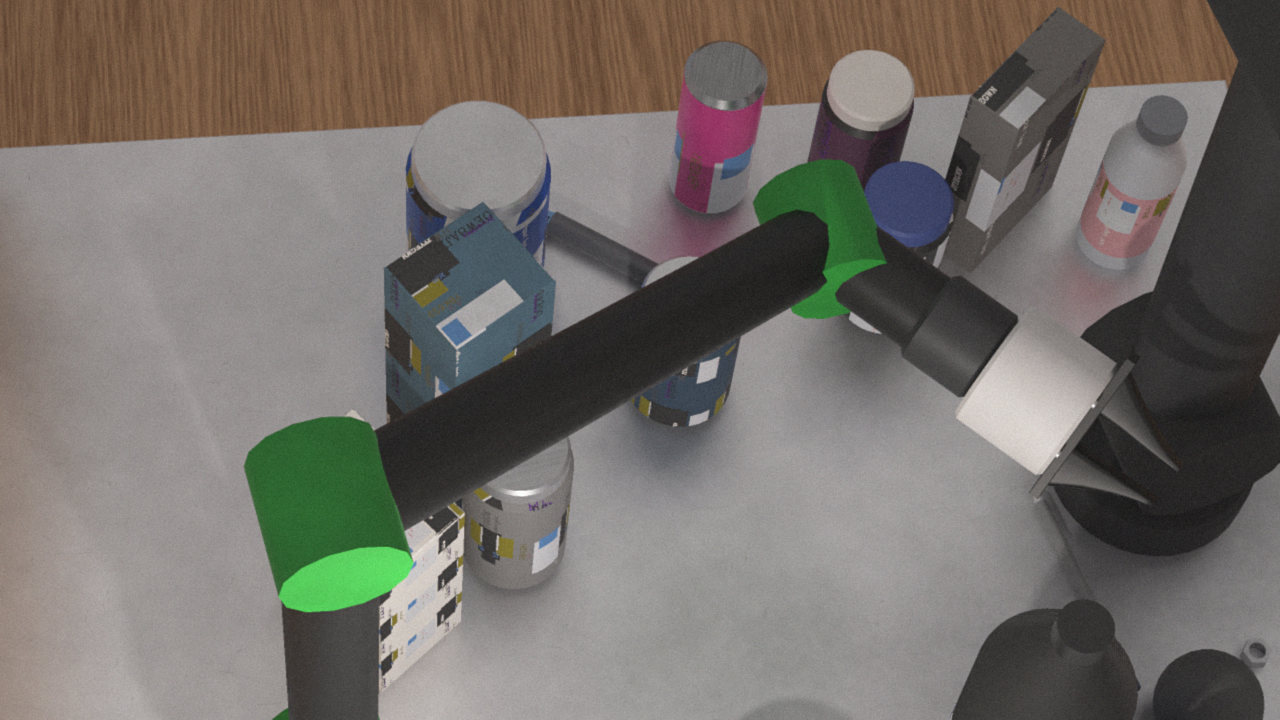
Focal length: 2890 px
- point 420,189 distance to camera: 1.76 m.
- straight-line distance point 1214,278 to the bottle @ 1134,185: 0.27 m.
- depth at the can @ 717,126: 1.83 m.
